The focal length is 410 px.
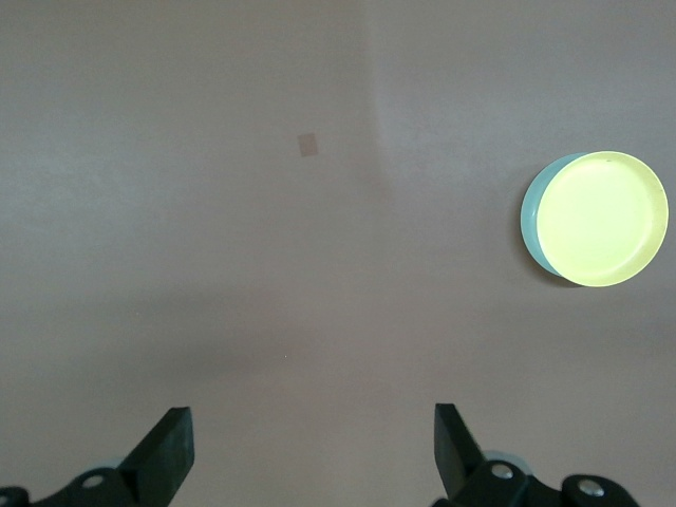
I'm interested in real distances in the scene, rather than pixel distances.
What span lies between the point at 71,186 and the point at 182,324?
24.6 cm

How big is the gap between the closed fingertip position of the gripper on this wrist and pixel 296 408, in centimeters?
48.5

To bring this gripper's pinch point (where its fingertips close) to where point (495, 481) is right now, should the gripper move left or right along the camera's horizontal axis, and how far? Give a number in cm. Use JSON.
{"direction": "right", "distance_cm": 4.8}

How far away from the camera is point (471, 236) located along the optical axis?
589mm

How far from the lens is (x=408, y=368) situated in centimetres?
61.3

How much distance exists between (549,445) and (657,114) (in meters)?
0.514

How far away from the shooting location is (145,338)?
596 millimetres

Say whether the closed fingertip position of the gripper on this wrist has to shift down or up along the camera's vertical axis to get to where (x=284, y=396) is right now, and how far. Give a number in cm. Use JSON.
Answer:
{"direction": "down", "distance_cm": 14.6}

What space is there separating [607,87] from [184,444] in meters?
0.673

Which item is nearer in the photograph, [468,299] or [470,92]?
[470,92]

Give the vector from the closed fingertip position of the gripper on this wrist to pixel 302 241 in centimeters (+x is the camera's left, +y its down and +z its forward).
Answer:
(4.5, -8.6, 41.9)

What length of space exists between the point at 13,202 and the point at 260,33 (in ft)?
1.359

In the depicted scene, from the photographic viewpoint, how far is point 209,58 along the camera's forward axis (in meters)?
0.546

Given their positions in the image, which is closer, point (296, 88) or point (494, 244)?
point (296, 88)

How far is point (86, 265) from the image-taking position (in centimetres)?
58.0

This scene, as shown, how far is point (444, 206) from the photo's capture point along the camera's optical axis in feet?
1.909

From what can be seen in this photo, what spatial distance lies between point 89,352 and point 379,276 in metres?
0.441

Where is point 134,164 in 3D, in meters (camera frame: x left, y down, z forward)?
(0.286, -0.130, 0.562)

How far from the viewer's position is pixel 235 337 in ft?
1.967

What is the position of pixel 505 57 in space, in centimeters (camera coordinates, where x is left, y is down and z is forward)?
(-22.5, -27.4, 55.6)

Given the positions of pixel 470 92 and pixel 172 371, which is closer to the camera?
pixel 470 92

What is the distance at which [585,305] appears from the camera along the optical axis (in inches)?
23.96

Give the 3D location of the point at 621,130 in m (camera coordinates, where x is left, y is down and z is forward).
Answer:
(-0.397, -0.181, 0.574)

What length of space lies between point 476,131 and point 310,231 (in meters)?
0.272

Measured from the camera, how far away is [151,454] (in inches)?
4.63
